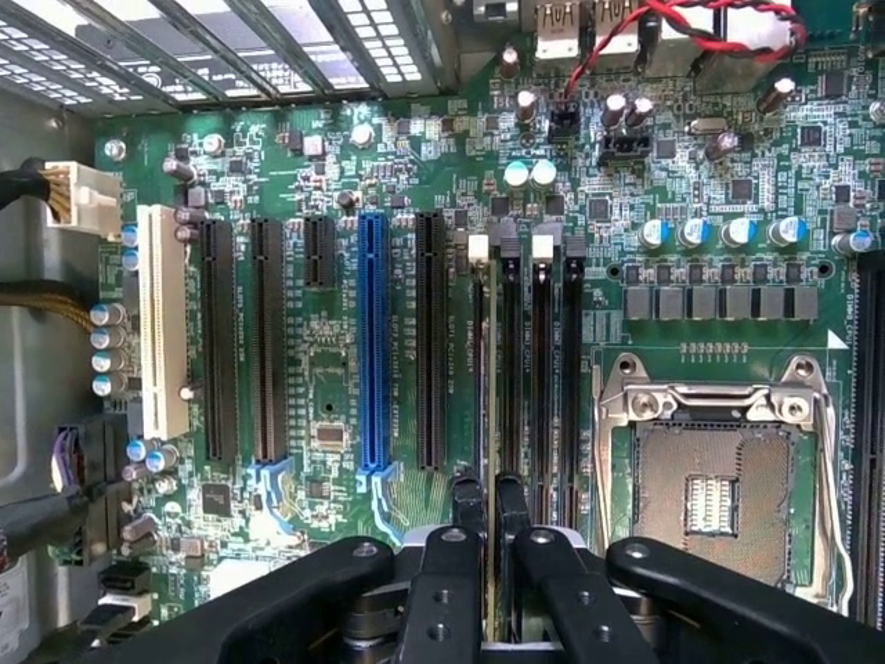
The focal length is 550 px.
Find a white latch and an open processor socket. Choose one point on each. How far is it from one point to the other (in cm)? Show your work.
White latch: pixel (480, 248), depth ≈ 17.5 cm
Open processor socket: pixel (712, 484), depth ≈ 18.3 cm
Offset in the image plane ≈ 11.1 cm
Depth offset = 18.3 − 17.5 = 0.8 cm
Total distance = √(offset in the image plane² + depth offset²) = √(11.1² + 0.8²) = 11.1 cm
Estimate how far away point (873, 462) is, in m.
0.17
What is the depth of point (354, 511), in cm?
20.5
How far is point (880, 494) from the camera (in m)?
0.17
